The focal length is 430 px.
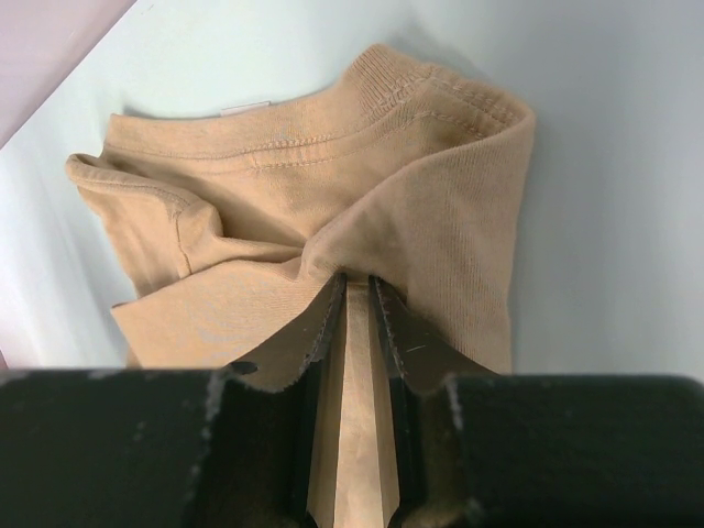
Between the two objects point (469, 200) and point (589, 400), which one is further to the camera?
point (469, 200)

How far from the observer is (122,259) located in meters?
0.243

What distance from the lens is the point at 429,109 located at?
0.136 metres

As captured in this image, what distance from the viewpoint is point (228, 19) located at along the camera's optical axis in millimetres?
182

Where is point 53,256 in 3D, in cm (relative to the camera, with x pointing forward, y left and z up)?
(35.7, 25.8, -0.7)

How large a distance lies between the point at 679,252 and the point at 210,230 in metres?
0.171

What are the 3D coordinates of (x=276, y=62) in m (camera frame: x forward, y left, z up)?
(0.177, 0.031, 0.079)

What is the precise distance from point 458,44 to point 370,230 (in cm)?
6.9

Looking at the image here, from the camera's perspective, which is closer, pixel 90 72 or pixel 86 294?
pixel 90 72

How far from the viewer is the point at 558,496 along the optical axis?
29 mm

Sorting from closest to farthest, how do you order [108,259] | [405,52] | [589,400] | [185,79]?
[589,400] < [405,52] < [185,79] < [108,259]

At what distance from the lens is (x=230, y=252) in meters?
0.184

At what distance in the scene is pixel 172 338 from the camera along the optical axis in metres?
0.234

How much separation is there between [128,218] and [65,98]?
0.120 m

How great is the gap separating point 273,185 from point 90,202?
0.129 m

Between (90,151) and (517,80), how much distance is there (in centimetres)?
26.5

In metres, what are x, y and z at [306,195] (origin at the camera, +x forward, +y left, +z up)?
(0.164, 0.018, 0.022)

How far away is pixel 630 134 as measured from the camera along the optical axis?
116 millimetres

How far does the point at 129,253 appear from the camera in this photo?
240 mm

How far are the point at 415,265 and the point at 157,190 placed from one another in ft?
0.442

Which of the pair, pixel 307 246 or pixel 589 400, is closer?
pixel 589 400

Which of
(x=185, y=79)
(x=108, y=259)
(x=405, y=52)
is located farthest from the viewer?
(x=108, y=259)

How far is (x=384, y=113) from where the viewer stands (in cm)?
14.3
